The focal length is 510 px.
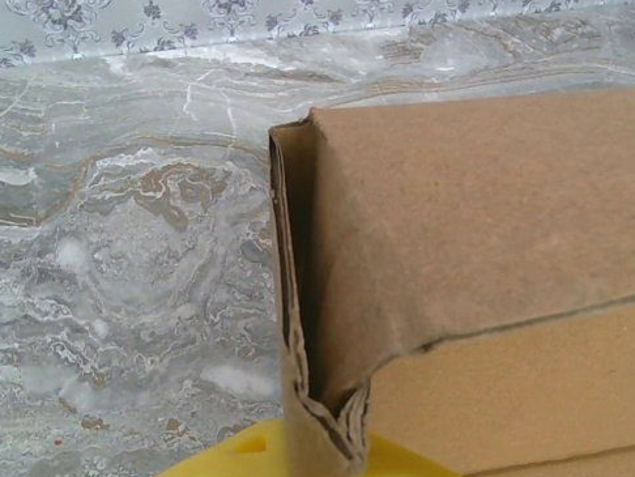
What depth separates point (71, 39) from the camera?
1.200 feet

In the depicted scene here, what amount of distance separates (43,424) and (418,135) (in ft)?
0.65

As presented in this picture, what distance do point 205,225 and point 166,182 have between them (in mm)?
39

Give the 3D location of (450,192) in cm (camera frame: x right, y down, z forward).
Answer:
(2.1, -0.7, 8.4)

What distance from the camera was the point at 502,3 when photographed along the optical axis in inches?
18.08

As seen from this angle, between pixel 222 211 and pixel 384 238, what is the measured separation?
0.22 m

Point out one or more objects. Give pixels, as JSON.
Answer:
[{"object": "paper box", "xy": [503, 211]}]

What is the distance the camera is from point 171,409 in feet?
0.71

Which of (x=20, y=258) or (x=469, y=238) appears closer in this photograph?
(x=469, y=238)

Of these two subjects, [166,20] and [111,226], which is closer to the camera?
[111,226]

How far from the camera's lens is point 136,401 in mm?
218

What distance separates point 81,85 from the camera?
1.103ft

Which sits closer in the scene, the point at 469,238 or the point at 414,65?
the point at 469,238

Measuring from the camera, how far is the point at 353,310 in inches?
2.90

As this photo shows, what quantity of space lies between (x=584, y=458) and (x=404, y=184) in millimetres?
187

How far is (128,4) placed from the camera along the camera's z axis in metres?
0.36

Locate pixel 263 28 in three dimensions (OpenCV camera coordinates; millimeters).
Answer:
(-43, -164, 407)

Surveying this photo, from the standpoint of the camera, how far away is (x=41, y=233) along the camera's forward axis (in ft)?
0.87
